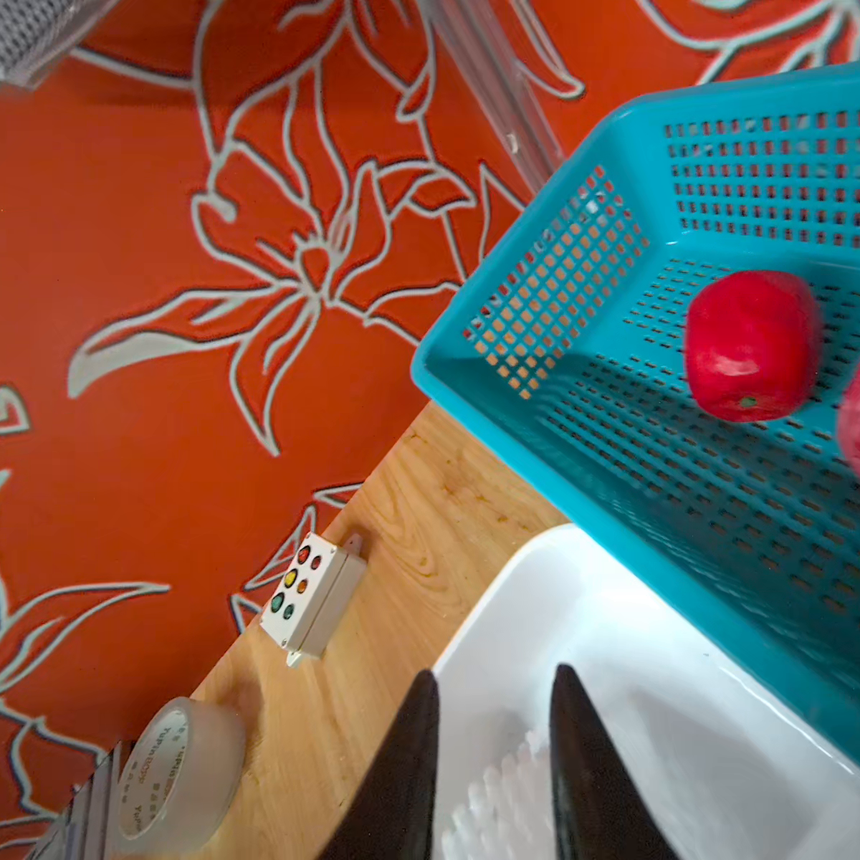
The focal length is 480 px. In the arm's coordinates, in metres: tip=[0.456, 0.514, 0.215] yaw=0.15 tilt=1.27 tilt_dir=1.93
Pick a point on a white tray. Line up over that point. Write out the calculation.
White tray: at (742, 780)
Spot straight below the gripper: (733, 809)
Gap right in the picture: about 0.007 m
Gap up in the picture: about 0.009 m
Picture right, in the arm's axes = (cos(yaw), sin(yaw)) = (cos(0.15), sin(0.15)) = (0.989, 0.149)
Picture up, in the arm's axes = (-sin(yaw), cos(yaw)) = (-0.149, 0.989)
Move = gap right * picture right + gap up * picture up = 0.007 * (0.989, 0.149) + 0.009 * (-0.149, 0.989) = (0.006, 0.010) m
New position = tip + move = (0.456, 0.514) + (0.006, 0.010) = (0.462, 0.524) m
Length of the move = sqrt(0.006^2 + 0.010^2) = 0.012 m
Already lined up (within 0.02 m)? 0.012 < 0.02, so yes
